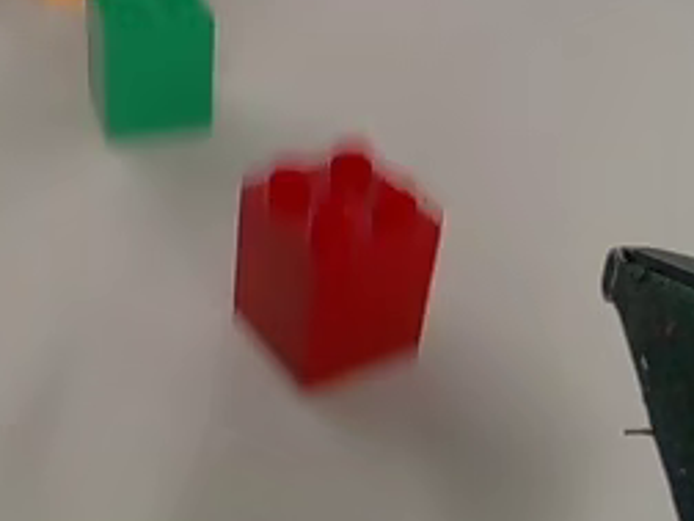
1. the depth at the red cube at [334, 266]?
Approximately 21.2 centimeters.
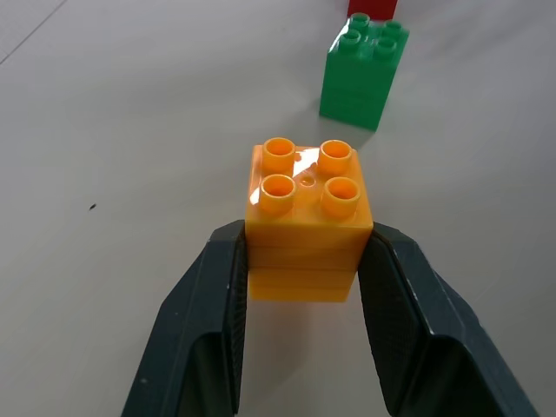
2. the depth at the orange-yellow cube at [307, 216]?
Approximately 8.6 centimeters.
